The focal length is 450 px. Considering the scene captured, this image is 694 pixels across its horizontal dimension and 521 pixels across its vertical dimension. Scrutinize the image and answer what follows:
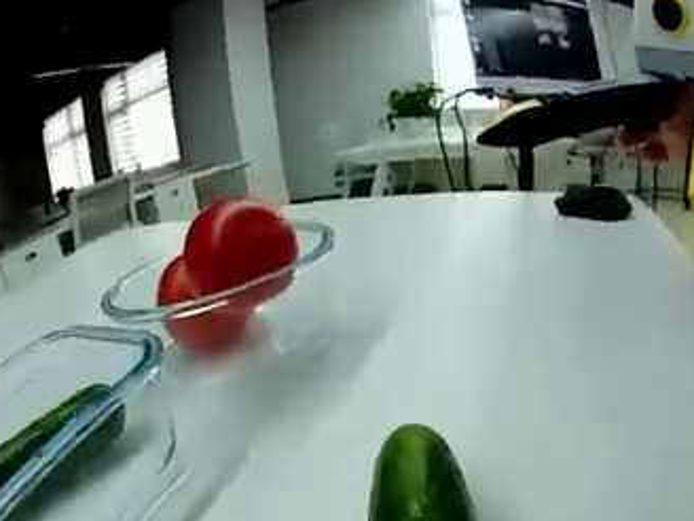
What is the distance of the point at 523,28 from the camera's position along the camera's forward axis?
0.771 meters

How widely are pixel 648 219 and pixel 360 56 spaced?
15.101 feet

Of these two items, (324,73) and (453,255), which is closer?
(453,255)

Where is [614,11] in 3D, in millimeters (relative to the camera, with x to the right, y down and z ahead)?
(2330, -2490, 3191)

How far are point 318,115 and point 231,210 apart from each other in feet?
16.145

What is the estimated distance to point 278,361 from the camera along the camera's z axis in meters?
0.283

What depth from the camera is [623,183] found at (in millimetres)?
3643

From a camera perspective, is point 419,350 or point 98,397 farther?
point 419,350

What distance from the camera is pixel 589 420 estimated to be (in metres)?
0.173

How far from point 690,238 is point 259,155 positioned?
3727 mm

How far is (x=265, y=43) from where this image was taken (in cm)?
416.4

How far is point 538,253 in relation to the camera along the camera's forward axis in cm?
39.3

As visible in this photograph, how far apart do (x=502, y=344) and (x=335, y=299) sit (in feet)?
0.497

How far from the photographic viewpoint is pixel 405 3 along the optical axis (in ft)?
13.691

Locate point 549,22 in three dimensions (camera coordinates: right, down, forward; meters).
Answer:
(0.394, -0.526, 0.784)

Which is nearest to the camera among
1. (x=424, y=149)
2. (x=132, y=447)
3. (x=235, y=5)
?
(x=132, y=447)

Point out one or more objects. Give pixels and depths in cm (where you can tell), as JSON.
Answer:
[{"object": "white table", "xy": [585, 386], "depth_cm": 19.6}, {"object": "clear rectangular glass container", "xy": [11, 492]}, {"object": "round glass bowl", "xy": [214, 270]}]

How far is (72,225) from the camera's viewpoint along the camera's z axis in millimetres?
2195
